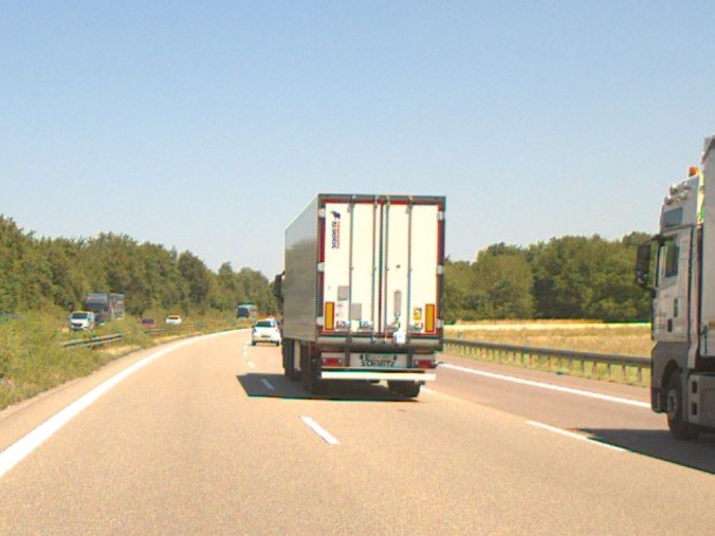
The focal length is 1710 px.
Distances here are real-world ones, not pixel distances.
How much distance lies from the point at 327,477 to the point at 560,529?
4064 mm

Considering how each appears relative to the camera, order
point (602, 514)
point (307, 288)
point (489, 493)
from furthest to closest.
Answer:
point (307, 288) → point (489, 493) → point (602, 514)

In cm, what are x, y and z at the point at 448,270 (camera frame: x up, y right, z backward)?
(-5, 177, -3384)

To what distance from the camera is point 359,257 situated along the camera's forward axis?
3391 centimetres

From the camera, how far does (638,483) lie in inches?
673

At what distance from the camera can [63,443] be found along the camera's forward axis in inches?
818

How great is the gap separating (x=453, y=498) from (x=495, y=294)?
19139 millimetres

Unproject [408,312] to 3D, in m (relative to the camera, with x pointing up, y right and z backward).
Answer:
(-0.84, 0.99, -33.93)

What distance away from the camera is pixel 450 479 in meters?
17.0

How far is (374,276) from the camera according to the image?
3392 centimetres

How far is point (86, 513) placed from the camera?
43.6 ft

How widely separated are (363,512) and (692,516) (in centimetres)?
271

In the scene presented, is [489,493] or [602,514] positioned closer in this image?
[602,514]

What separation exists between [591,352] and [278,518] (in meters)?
45.0

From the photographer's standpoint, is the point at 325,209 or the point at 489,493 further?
the point at 325,209

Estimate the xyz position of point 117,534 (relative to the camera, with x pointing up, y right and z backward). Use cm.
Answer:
(-182, -172, -1209)

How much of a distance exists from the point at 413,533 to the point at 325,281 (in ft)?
69.1

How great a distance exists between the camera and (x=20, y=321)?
43.8 metres

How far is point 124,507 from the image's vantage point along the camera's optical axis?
13743 millimetres

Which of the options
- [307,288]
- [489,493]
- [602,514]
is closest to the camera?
[602,514]

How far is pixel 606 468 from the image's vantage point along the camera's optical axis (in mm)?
18768

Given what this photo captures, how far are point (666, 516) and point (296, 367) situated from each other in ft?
99.9
